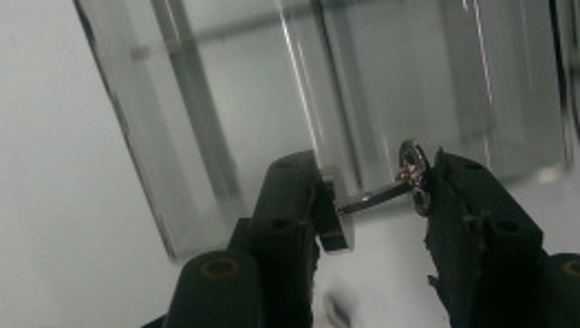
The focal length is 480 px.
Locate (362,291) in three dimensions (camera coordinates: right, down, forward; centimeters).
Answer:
(3.1, 5.3, 19.8)

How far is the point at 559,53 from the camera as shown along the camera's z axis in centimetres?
16.6

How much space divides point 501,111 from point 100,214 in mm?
160

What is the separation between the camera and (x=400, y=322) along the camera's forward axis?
0.659 feet

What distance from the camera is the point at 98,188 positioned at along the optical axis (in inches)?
7.57

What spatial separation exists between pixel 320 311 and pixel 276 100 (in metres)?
0.091

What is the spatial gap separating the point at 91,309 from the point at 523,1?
0.209m

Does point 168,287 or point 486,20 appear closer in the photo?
point 486,20

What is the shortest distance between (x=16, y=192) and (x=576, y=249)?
0.739 feet

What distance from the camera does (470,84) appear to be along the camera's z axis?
0.561 ft

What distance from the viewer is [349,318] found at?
0.662 ft

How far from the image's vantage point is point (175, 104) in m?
0.180

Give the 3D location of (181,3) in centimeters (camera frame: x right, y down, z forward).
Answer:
(-3.7, -5.6, 17.0)

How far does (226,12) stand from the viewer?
16.9 cm

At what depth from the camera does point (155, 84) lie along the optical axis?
179mm

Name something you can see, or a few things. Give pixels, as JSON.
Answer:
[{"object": "small metal screw", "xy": [393, 186]}]
